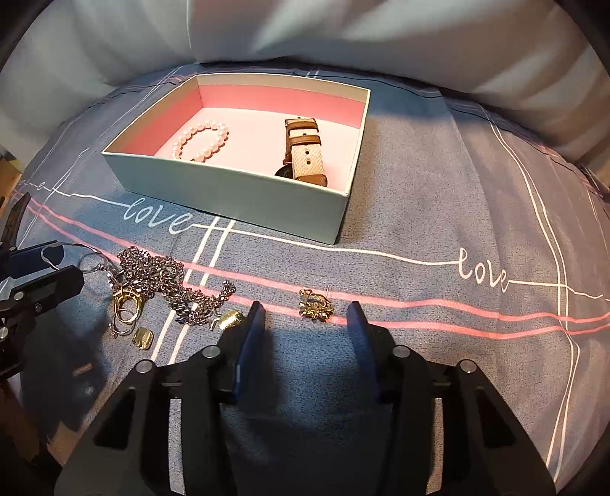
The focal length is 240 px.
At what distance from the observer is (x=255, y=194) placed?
127 millimetres

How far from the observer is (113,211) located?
0.154 meters

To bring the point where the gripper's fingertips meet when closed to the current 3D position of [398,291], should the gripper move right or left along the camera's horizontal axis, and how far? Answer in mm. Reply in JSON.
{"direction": "right", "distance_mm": 54}

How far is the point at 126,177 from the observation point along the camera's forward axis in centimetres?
15.0

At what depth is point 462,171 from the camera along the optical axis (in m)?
0.180

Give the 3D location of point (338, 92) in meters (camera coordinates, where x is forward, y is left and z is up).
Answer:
(0.190, -0.033, 0.149)

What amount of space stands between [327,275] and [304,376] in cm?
6.0

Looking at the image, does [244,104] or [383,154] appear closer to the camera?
[383,154]

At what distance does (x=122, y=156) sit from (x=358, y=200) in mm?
183

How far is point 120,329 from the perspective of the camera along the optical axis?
0.110m

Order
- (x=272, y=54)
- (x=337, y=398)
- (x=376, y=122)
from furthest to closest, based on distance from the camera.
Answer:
(x=272, y=54)
(x=376, y=122)
(x=337, y=398)

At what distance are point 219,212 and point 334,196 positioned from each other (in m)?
0.085

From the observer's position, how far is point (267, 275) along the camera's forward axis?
13.7 cm

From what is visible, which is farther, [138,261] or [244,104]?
[244,104]

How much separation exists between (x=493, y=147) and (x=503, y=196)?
4.12 inches

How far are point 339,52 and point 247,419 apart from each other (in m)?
0.394

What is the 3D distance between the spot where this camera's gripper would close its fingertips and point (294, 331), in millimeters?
15

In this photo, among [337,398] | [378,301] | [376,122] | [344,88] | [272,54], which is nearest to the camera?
[337,398]

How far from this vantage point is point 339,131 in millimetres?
215

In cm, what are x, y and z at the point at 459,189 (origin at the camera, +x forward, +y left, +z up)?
(17.0, -13.6, 5.0)

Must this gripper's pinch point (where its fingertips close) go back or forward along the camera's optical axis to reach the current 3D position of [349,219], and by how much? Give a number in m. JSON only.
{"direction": "forward", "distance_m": 0.029}

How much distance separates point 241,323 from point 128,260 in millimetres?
108

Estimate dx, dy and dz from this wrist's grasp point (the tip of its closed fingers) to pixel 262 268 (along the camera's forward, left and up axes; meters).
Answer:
(0.010, 0.026, 0.023)

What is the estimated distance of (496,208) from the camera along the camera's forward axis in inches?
6.27

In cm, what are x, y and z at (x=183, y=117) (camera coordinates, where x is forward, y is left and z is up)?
(21.3, 13.9, 14.8)

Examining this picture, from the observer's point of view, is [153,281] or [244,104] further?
[244,104]

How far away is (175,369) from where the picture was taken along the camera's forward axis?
0.225 feet
